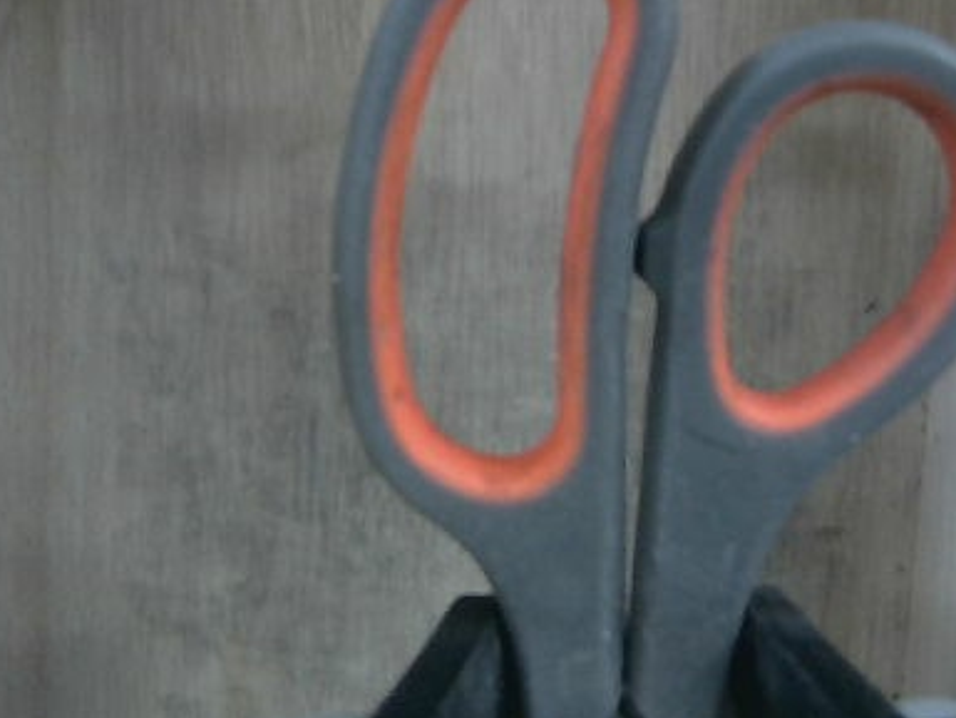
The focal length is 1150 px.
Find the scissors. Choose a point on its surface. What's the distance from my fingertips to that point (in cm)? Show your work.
Where the fingertips would meet: pixel (615, 652), depth ~ 16.0 cm
Scissors: pixel (619, 679), depth ~ 14.4 cm
Forward = object depth - fingertip depth = 14.4 - 16.0 = -1.6 cm
Right of the fingertips ~ -0.1 cm
Down from the fingertips ~ -0.2 cm
Distance = sqrt(forward**2 + right**2 + down**2) = sqrt((-1.6)**2 + (-0.1)**2 + (-0.2)**2) = 1.6 cm
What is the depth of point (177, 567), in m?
0.211
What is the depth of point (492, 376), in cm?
20.6
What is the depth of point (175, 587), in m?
0.212
